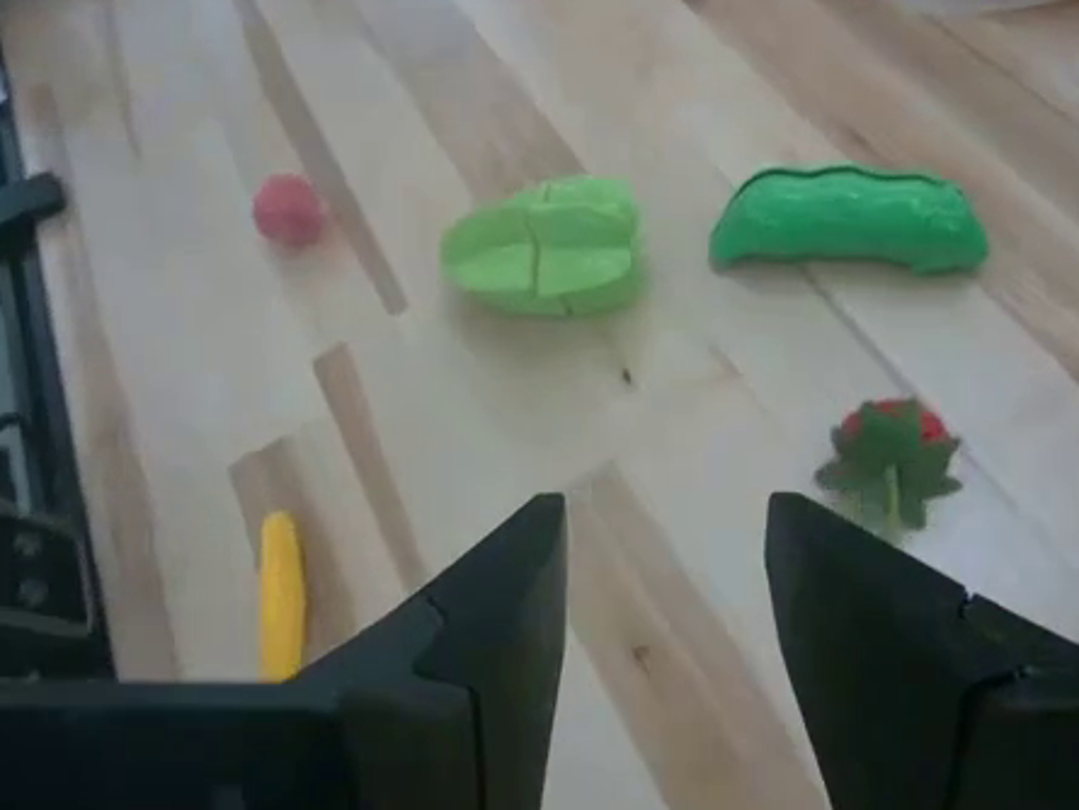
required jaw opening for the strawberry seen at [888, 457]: 0.034 m
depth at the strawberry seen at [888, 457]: 0.225 m
